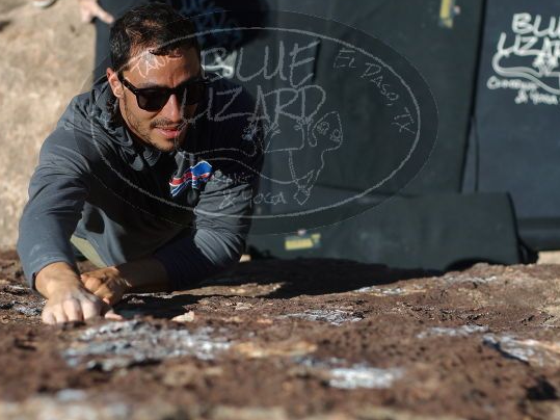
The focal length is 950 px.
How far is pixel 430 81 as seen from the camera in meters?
5.08

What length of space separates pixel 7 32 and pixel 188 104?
9.66 feet

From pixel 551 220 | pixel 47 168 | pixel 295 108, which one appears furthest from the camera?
pixel 551 220

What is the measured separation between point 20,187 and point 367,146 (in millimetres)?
1858

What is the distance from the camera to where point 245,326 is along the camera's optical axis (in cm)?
227

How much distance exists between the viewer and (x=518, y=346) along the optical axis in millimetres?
2232

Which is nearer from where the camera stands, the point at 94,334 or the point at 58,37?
the point at 94,334

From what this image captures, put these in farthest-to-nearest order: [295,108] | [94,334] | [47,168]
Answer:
[295,108] → [47,168] → [94,334]

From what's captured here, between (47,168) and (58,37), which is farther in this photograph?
(58,37)

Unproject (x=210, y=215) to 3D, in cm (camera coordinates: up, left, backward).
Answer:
(-2, 23, -308)

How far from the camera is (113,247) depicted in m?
3.32

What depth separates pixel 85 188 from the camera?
9.11 ft

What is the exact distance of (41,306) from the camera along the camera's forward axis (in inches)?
113

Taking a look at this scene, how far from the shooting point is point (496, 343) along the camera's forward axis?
2.22 m

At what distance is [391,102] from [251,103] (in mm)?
1415

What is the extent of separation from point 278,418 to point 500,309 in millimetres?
1566

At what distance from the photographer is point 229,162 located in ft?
9.91

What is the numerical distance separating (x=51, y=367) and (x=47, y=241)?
73cm

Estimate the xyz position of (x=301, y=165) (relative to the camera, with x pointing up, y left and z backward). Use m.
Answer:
(0.22, -0.11, -4.69)

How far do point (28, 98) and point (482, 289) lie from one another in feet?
9.50

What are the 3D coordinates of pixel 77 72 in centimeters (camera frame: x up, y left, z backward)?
(75, 111, -520)

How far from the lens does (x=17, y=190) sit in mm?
5065

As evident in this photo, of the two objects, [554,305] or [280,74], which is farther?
[280,74]
